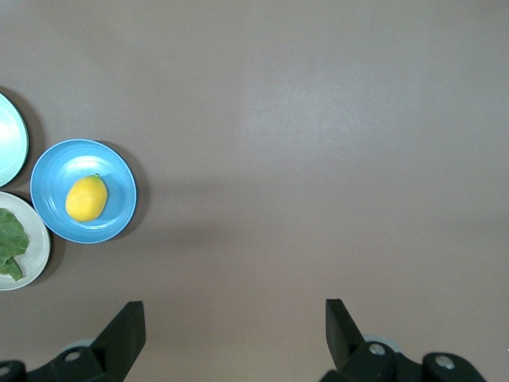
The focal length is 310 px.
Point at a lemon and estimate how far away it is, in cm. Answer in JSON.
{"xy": [87, 196], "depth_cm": 54.3}
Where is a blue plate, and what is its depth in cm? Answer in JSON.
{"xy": [73, 159], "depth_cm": 58.8}
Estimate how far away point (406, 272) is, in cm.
63.1
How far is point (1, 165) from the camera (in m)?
0.59
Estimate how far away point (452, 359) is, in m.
0.10
